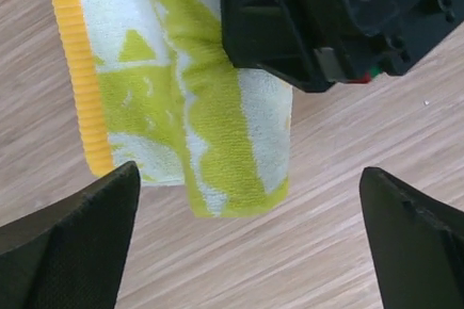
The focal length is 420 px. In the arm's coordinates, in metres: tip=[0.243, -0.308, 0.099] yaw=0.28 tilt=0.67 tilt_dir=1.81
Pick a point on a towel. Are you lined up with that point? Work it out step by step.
Towel: pixel (136, 108)
Where the gripper would land if it went straight down: (251, 153)
Gap right in the picture ≈ -0.060 m
Gap up in the picture ≈ 0.013 m
Picture right, in the arm's axes = (cos(yaw), sin(yaw)) = (cos(0.28), sin(0.28)) = (0.961, 0.276)
Picture up, in the arm's axes = (-sin(yaw), cos(yaw)) = (-0.276, 0.961)
Move = gap right · picture right + gap up · picture up = -0.060 · (0.961, 0.276) + 0.013 · (-0.276, 0.961) = (-0.061, -0.004) m
Target = tip + move = (0.243, -0.308) + (-0.061, -0.004) = (0.182, -0.312) m
Length of the move = √((-0.061)² + (-0.004)²) = 0.061 m
Lined up (within 0.02 m)? 0.061 ≥ 0.02, so no
